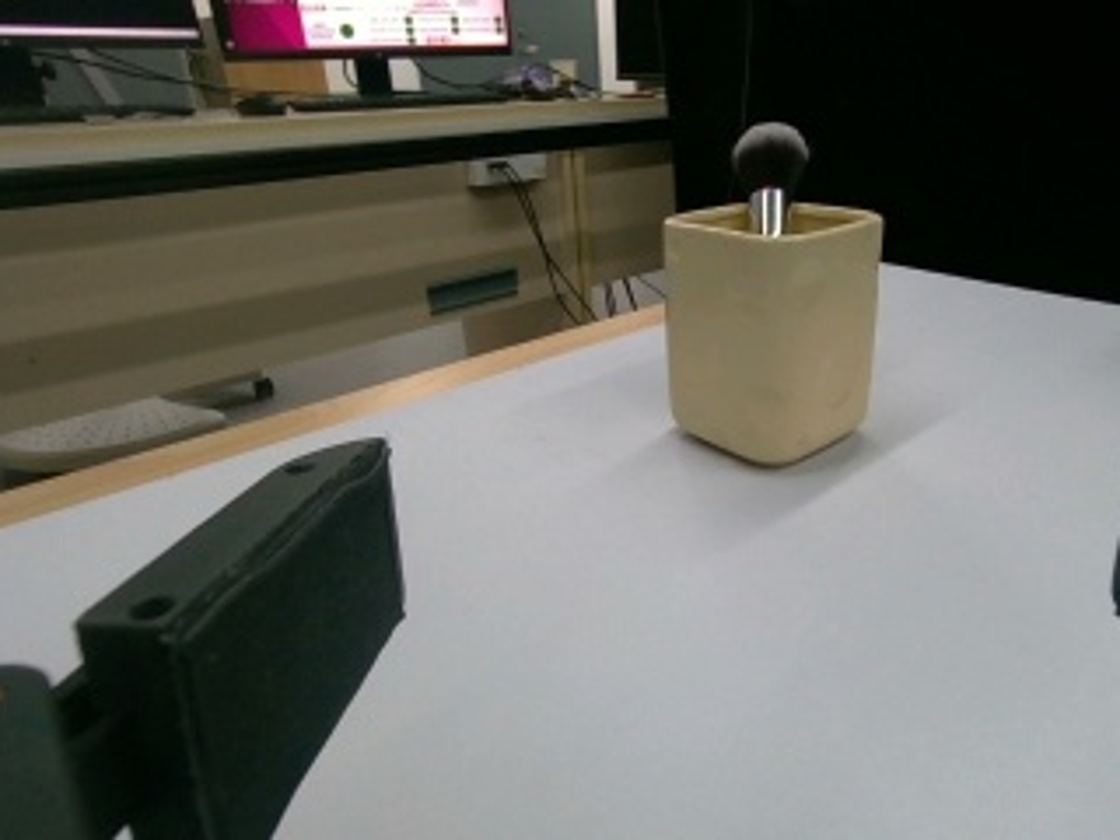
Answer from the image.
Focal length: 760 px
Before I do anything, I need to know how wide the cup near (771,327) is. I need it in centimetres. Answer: About 9.7 centimetres.
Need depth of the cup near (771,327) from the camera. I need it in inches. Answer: About 12.8 inches.
